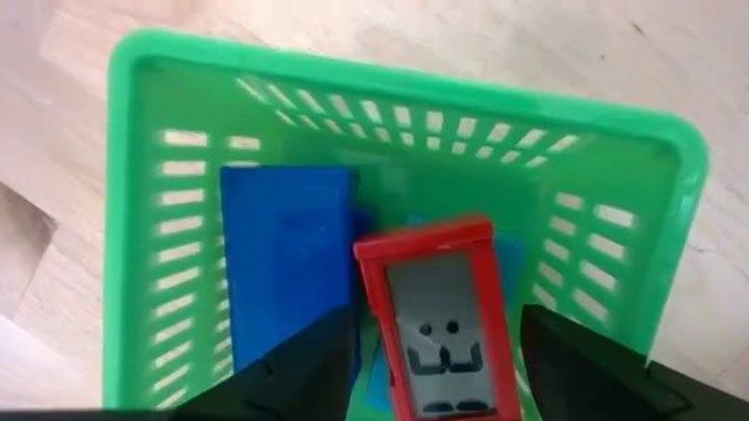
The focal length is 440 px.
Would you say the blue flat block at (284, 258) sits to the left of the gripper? Yep.
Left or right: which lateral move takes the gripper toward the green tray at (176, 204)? left
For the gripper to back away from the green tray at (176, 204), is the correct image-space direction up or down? down
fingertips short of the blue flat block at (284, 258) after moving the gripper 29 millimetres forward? Nope.
